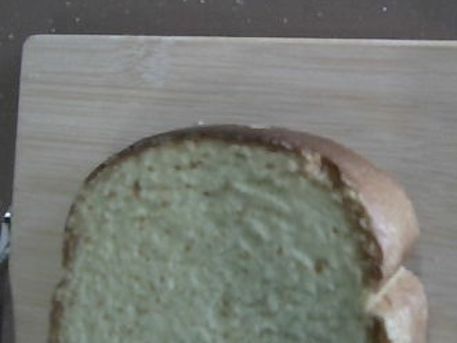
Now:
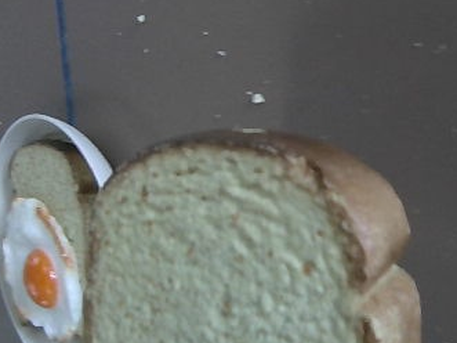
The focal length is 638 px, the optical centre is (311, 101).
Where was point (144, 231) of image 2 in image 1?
moved
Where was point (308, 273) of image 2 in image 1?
moved
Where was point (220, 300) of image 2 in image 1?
moved
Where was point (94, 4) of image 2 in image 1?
out of view
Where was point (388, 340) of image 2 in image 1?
moved
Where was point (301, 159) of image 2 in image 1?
moved
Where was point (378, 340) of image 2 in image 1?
moved
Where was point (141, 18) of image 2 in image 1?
out of view
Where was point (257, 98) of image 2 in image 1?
out of view
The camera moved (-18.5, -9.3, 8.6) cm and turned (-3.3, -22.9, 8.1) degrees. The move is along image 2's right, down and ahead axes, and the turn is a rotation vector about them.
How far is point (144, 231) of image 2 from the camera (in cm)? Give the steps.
In image 1: it moved, so can't triangulate
Estimated depth ≈ 15.5 cm
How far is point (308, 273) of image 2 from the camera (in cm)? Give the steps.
In image 1: it moved, so can't triangulate
Estimated depth ≈ 13.2 cm
